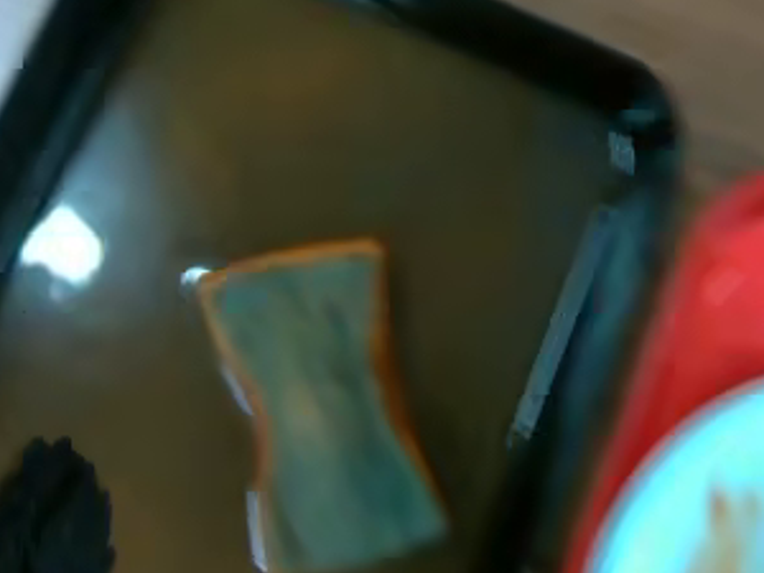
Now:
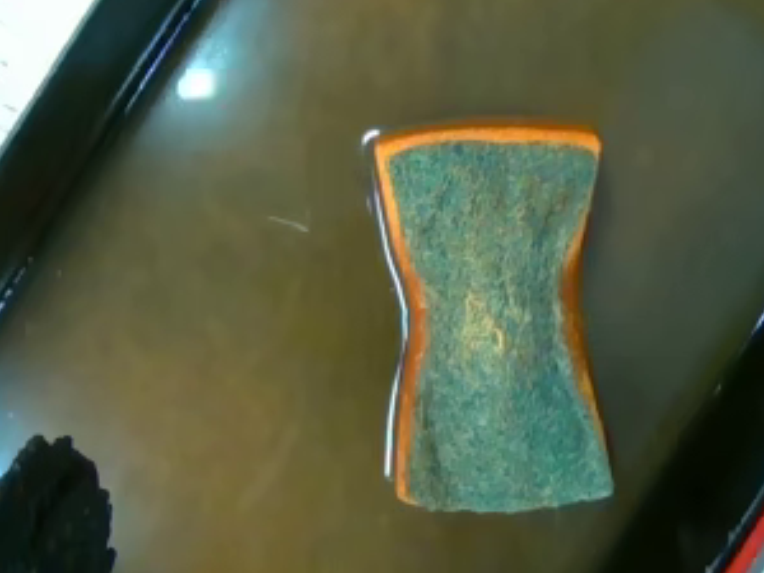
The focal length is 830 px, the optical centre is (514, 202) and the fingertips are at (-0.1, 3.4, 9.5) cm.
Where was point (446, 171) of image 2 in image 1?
[256, 293]
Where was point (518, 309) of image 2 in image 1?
[335, 392]
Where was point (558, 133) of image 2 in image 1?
[343, 245]
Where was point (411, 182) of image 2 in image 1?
[230, 307]
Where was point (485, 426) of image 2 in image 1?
[325, 495]
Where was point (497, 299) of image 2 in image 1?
[315, 386]
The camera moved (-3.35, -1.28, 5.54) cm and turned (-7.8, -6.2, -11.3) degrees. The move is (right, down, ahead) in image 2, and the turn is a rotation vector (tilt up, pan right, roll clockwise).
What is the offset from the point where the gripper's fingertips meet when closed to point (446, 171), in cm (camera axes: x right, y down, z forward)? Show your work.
Match in image 1: (256, 293)
Lens distortion: small
With the camera's turn undone = (256, 293) rotated by (7.8, 6.2, 11.3) degrees = (350, 137)
Parallax in x = 350 − 446 = -96 px
Pixels from centre = 350 − 514 = -164 px
Depth = (focal length × move right − pixels from centre × move ahead) ÷ parallax = (830 × (-3.35) − (-164) × 5.54) ÷ (-96) = (-2780.5 − (-908.56)) ÷ (-96) = -1871.94 ÷ (-96) = 19.5 cm
Right of the camera = (x − centre x) × depth ÷ focal length = (446 − 514) × 19.5 ÷ 830 = -1.6 cm
Down from the camera = (y − centre y) × depth ÷ focal length = (171 − 202) × 19.5 ÷ 830 = -0.7 cm
From the fingertips = (right, down, depth) − fingertips = (-1.6, -0.7, 19.5) − (-0.1, 3.4, 9.5) = (-1.5, -4.1, 10.0) cm
If I closed now, would that point be between the fingertips? no
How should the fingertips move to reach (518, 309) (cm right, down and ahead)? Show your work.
Match in image 1: (335, 392)
Lens distortion: small
With the camera's turn undone = (335, 392) rotated by (7.8, 6.2, 11.3) degrees = (408, 246)
Parallax in x = 408 − 518 = -110 px
Pixels from centre = 408 − 514 = -106 px
Depth = (focal length × move right − pixels from centre × move ahead) ÷ parallax = (830 × (-3.35) − (-106) × 5.54) ÷ (-110) = (-2780.5 − (-587.24)) ÷ (-110) = -2193.26 ÷ (-110) = 19.9 cm
Right of the camera = (x − centre x) × depth ÷ focal length = (518 − 514) × 19.9 ÷ 830 = 0.1 cm
Down from the camera = (y − centre y) × depth ÷ focal length = (309 − 202) × 19.9 ÷ 830 = 2.6 cm
From the fingertips = (right, down, depth) − fingertips = (0.1, 2.6, 19.9) − (-0.1, 3.4, 9.5) = (0.2, -0.8, 10.4) cm
If I closed now, would that point be between the fingertips? no
